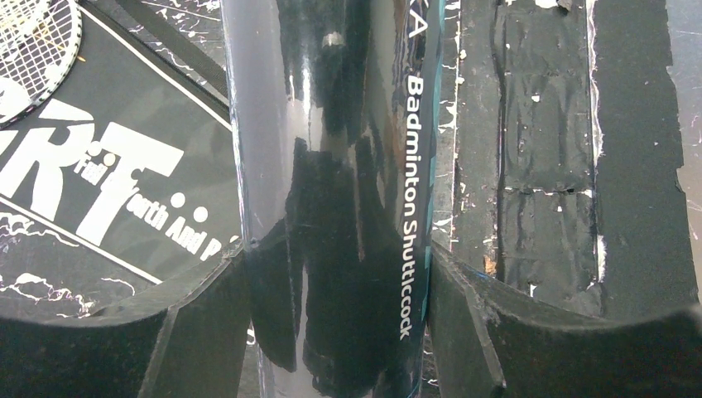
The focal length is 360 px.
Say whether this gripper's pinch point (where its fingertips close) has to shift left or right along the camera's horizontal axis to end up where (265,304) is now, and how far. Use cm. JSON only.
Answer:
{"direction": "left", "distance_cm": 2.2}

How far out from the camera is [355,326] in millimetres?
103

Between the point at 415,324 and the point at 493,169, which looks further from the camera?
the point at 493,169

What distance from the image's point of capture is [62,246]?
319 mm

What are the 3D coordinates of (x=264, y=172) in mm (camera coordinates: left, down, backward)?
(22, -8, -98)

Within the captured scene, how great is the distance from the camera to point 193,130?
0.312 m

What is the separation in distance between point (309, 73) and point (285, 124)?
1.4cm

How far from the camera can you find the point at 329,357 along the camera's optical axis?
10.5 cm

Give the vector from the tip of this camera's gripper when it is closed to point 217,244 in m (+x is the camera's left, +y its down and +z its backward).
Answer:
(0.097, 0.015, -0.132)

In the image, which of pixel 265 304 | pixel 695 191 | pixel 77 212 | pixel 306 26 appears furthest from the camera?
pixel 77 212

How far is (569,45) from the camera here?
0.287 m

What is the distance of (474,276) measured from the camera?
10.3 cm

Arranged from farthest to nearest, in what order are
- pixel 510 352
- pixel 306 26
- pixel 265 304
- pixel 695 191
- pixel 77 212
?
1. pixel 77 212
2. pixel 695 191
3. pixel 265 304
4. pixel 306 26
5. pixel 510 352

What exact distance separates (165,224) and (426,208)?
254mm

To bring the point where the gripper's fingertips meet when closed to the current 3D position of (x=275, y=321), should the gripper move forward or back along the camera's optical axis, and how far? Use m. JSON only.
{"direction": "back", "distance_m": 0.040}

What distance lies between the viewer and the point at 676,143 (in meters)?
0.253

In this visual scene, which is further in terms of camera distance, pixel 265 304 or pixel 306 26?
pixel 265 304

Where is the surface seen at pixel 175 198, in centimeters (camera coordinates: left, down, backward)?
(14.0, -0.4, -29.7)

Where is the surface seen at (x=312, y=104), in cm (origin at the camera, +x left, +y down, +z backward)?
(0.8, -2.4, -8.9)

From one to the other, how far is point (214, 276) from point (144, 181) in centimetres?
25.1

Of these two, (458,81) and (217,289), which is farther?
(458,81)

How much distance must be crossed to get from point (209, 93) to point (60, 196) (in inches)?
6.34

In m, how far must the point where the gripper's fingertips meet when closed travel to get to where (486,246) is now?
0.161

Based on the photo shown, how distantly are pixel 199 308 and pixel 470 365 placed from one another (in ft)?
0.211

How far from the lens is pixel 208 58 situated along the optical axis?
343mm

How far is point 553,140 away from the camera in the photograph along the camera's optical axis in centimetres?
27.3

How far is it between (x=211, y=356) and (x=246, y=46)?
3.09 inches
